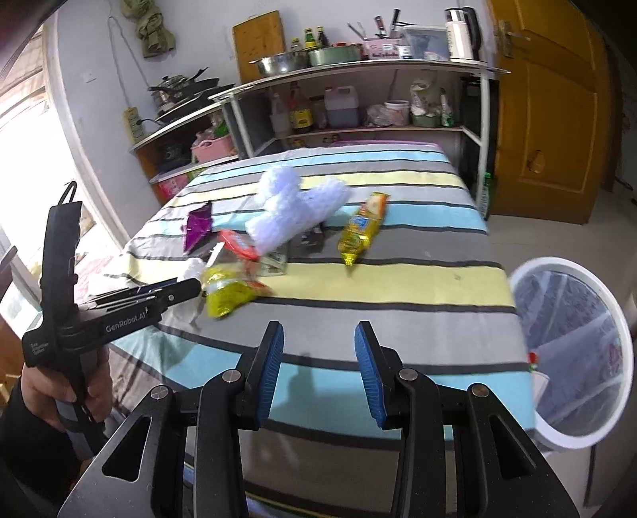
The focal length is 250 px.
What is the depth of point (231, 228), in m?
0.317
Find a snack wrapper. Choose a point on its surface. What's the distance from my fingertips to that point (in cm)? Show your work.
Where the fingertips would meet: pixel (318, 335), depth ≈ 12.9 cm
Snack wrapper: pixel (357, 236), depth ≈ 22.7 cm
Forward = object depth − fingertip depth = 22.7 − 12.9 = 9.8 cm
Right of the fingertips ≈ 3.7 cm
Down from the fingertips ≈ -6.6 cm
Total distance = √(forward² + right² + down²) = √(9.8² + 3.7² + (-6.6)²) = 12.4 cm
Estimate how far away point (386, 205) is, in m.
0.281
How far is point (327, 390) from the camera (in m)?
0.144
